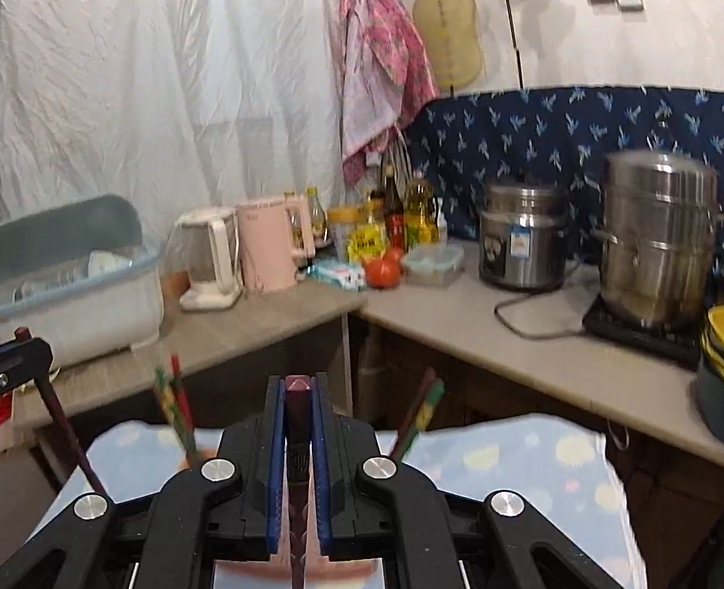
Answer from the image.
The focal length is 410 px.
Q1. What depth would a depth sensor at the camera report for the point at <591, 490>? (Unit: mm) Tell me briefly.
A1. Maybe 422 millimeters.

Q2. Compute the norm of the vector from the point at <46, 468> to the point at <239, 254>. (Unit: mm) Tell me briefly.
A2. Estimated: 688 millimeters.

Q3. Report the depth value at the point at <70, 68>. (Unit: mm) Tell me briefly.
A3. Maybe 687 millimeters.

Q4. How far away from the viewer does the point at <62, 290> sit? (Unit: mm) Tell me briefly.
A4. About 603 millimeters.

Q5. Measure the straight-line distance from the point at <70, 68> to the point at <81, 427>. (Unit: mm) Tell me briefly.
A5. About 823 millimeters.

